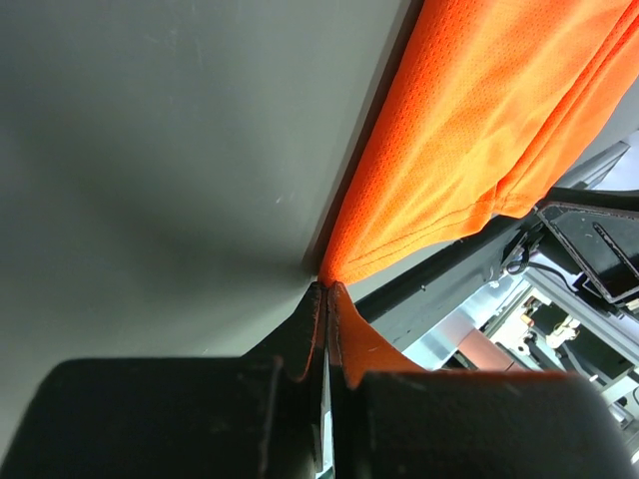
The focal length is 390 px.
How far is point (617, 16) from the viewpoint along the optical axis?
15.7 cm

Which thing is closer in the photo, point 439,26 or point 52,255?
point 52,255

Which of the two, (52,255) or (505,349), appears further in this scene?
(505,349)

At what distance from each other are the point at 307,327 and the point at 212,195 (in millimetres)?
39

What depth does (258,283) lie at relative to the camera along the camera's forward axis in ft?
0.406

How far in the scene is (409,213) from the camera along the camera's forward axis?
0.153m

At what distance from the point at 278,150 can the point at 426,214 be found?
0.309 feet

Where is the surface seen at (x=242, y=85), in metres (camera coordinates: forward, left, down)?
(0.071, 0.015, -0.028)

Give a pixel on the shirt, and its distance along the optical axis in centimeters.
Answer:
(479, 130), 14.1 centimeters

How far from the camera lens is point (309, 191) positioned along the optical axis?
0.108 metres

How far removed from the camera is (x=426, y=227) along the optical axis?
0.571 feet

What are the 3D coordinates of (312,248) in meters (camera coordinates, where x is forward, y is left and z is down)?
(0.133, 0.004, 0.003)

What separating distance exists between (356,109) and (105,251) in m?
0.066

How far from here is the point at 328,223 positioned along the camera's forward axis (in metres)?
0.129

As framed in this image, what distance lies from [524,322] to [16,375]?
1.662m

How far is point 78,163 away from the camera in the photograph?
2.38 inches

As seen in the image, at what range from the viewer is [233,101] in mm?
72

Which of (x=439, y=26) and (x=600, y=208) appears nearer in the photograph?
(x=439, y=26)
